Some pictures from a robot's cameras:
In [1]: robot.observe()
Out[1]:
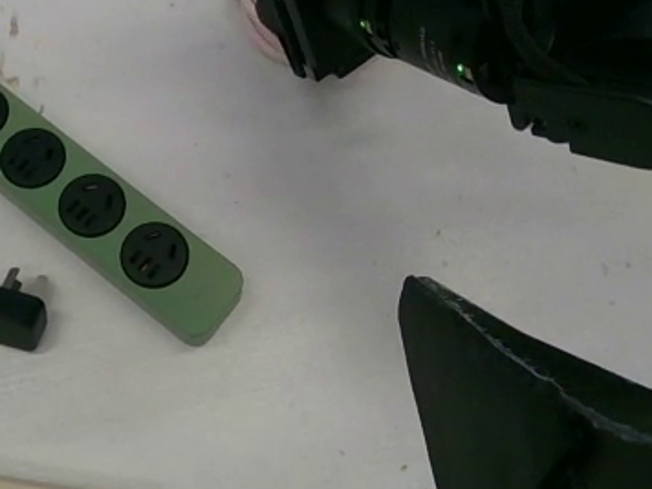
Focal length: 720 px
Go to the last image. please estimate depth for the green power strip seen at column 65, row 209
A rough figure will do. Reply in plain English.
The camera is separated from the green power strip seen at column 65, row 209 by 39 centimeters.
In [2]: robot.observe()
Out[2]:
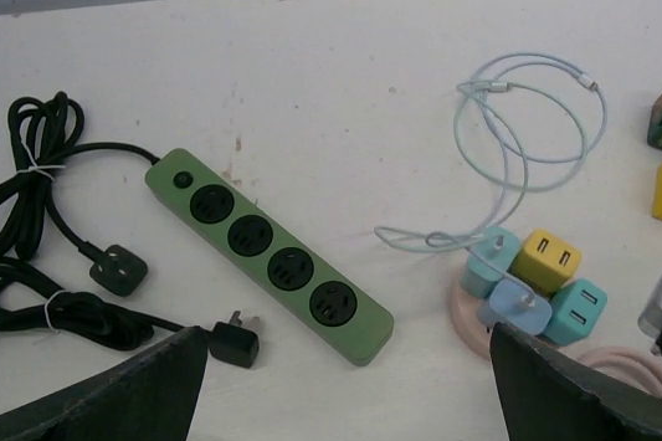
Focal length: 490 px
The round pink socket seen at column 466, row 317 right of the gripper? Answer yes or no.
Yes.
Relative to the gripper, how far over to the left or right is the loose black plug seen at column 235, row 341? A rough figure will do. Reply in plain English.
The left/right displacement of the loose black plug seen at column 235, row 341 relative to the tool tip is 10 centimeters left.
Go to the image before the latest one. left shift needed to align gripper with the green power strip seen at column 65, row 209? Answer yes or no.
Yes.
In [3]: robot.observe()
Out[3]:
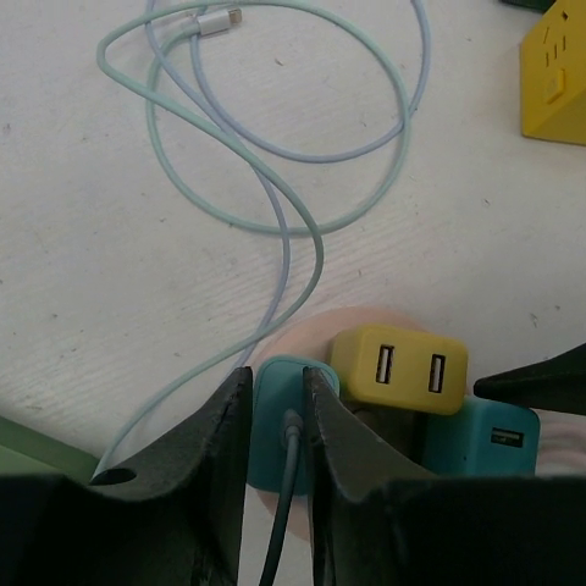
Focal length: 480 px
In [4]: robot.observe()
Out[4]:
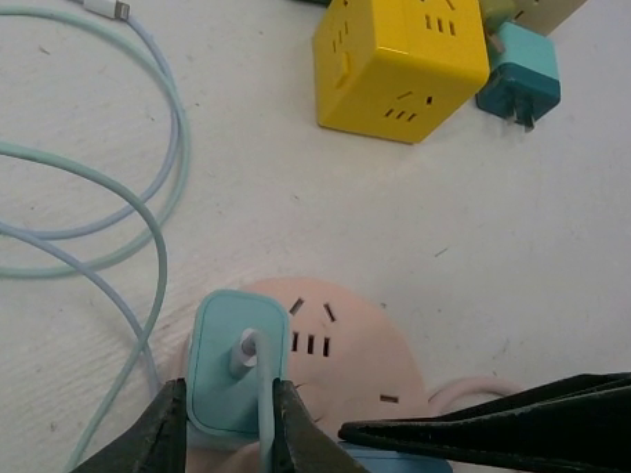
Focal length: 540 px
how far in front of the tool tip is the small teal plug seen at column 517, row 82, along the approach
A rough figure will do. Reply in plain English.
Depth-wise, along the approach, the small teal plug seen at column 517, row 82 lies in front of the fingers by 20 centimeters.
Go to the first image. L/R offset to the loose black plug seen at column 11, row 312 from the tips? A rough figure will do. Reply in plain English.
The arm's lateral step to align the jaws with the loose black plug seen at column 11, row 312 is 10 centimeters left.
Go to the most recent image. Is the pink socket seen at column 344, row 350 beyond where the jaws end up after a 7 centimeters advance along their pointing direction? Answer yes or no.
No.
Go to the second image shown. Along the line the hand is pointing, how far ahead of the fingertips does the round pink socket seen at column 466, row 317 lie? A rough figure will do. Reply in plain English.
Counting only the direction the gripper points, the round pink socket seen at column 466, row 317 is ahead of the jaw tips by 14 centimeters.
